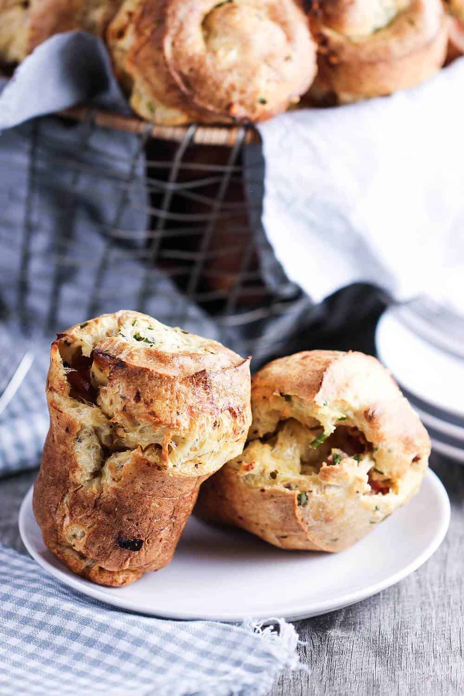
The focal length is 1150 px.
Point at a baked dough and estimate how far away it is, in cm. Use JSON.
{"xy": [133, 440], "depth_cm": 42.9}
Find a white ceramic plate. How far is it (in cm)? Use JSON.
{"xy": [266, 569], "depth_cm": 47.1}
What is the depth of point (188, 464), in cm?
42.9
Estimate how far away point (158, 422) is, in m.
0.42
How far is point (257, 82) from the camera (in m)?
0.53
